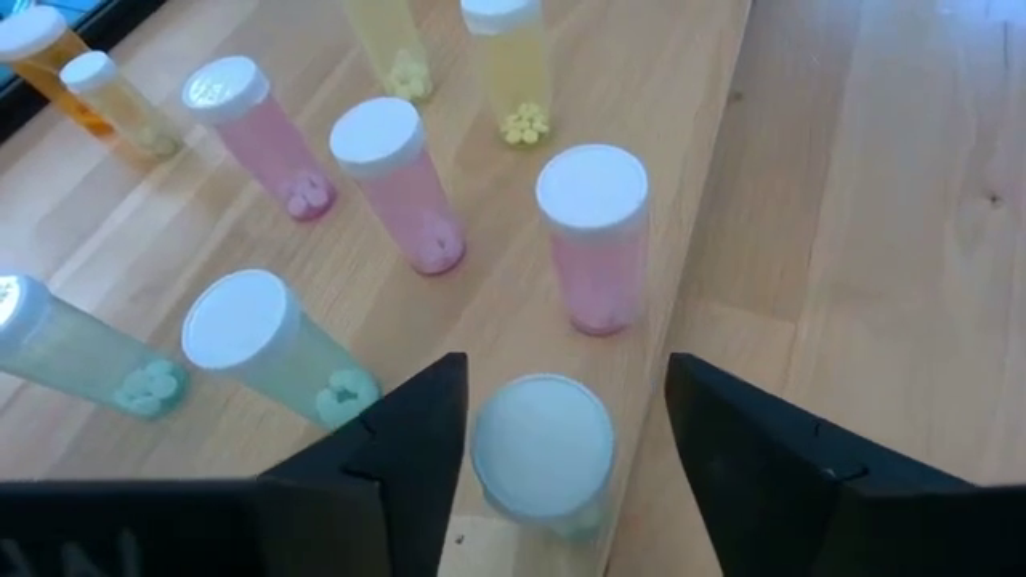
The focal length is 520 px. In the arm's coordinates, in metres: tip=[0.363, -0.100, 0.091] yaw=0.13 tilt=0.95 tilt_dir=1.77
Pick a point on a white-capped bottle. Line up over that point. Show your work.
White-capped bottle: at (545, 446)
Where the gripper would land: (565, 383)
Offset right in the image ≈ -0.004 m
Offset up in the image ≈ -0.017 m
Image right, in the arm's axes = (cos(yaw), sin(yaw)) = (cos(0.13), sin(0.13)) = (0.992, 0.130)
Image up, in the arm's axes = (-sin(yaw), cos(yaw)) = (-0.130, 0.992)
Move = offset right * image right + offset up * image up = -0.004 * (0.992, 0.130) + (-0.017) * (-0.130, 0.992) = (-0.002, -0.017) m
New position = tip + move = (0.363, -0.100) + (-0.002, -0.017) = (0.361, -0.117) m
Distance to move = sqrt((-0.002)^2 + (-0.017)^2) = 0.017 m
Lined up already (within 0.02 m)? 0.017 < 0.02, so yes
